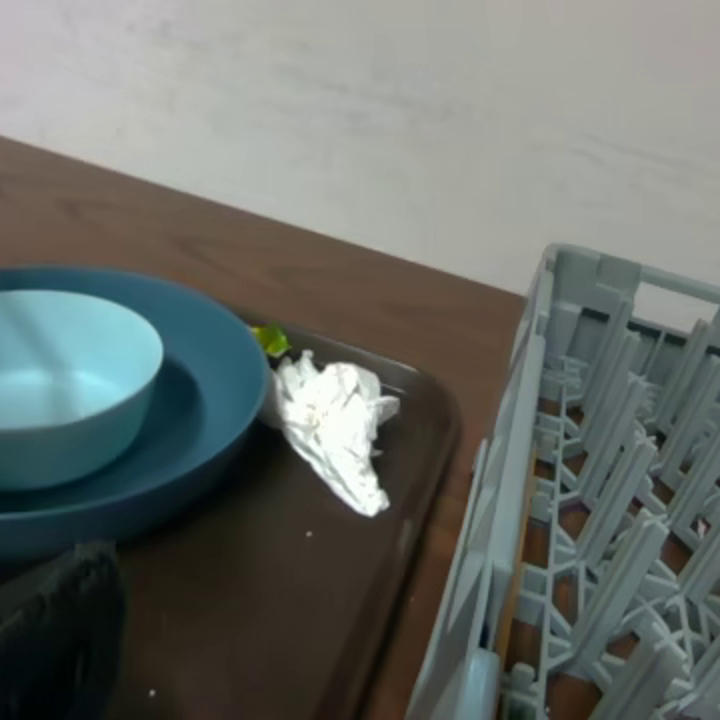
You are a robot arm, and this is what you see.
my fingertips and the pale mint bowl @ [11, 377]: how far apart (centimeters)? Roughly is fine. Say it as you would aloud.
thirty-three centimetres
